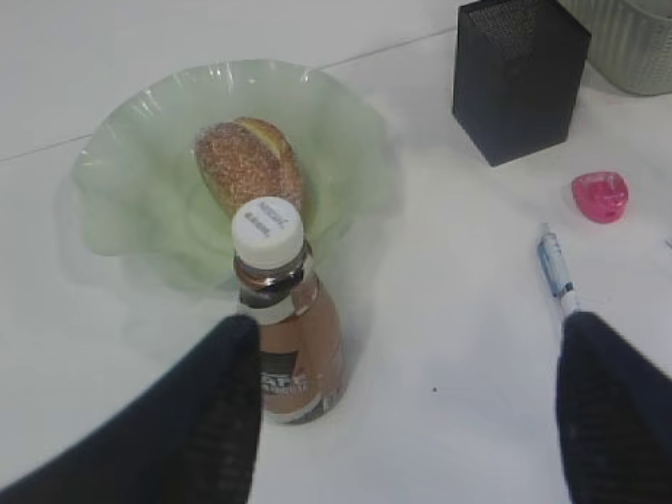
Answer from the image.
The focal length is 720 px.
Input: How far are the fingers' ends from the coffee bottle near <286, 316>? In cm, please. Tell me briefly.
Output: Around 24.5 centimetres to the coffee bottle near <286, 316>.
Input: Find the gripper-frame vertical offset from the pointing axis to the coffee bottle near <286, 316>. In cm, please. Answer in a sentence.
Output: It's 12.0 centimetres down in the gripper's frame.
